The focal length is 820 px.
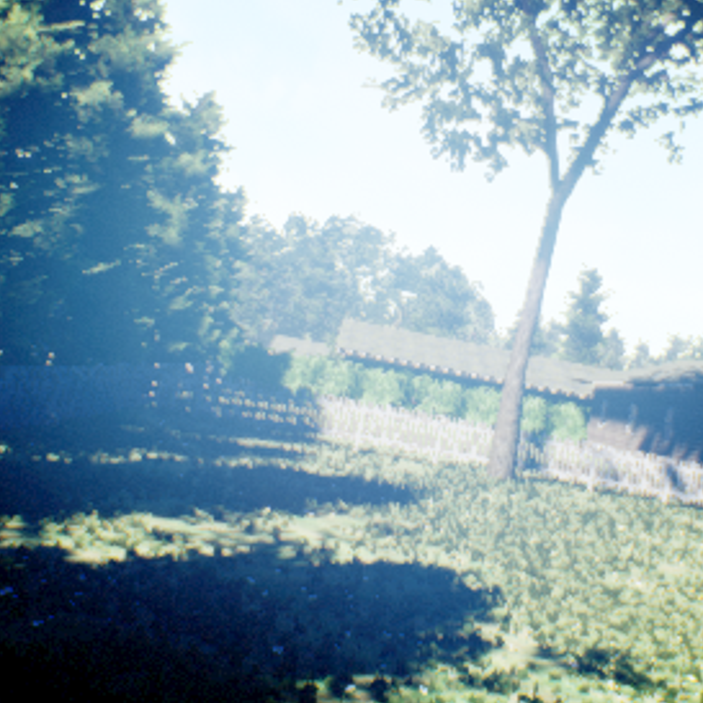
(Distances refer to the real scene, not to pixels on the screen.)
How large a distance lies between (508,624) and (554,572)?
3.04m

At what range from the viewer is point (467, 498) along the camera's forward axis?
59.4ft

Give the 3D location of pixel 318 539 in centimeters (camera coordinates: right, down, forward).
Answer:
(-35, 232, 1119)

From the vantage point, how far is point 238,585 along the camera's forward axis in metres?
8.27

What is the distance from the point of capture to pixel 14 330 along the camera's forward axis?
19.2 metres

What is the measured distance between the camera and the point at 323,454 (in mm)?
22263

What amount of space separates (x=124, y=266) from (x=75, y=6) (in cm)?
810

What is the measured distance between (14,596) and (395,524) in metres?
7.42

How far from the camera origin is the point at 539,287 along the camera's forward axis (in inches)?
952

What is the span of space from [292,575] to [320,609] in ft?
3.50

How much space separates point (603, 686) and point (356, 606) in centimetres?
244

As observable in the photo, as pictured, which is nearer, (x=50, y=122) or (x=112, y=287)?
(x=50, y=122)

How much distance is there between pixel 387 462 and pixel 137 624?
1727 centimetres

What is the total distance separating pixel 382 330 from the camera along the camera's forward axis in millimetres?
58861

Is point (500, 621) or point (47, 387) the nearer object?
point (500, 621)

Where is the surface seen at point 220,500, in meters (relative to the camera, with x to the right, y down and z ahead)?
(-1.82, 2.06, 12.76)

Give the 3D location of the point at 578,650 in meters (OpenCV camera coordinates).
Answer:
(2.25, 2.84, 8.31)

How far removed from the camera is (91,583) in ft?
24.7

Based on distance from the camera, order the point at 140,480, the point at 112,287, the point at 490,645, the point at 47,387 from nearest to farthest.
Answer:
the point at 490,645, the point at 140,480, the point at 47,387, the point at 112,287

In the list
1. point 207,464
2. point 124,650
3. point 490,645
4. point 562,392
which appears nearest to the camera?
point 124,650

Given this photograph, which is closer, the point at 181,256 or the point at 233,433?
the point at 233,433

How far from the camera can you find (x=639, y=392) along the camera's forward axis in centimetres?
4167

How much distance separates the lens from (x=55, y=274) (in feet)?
60.3
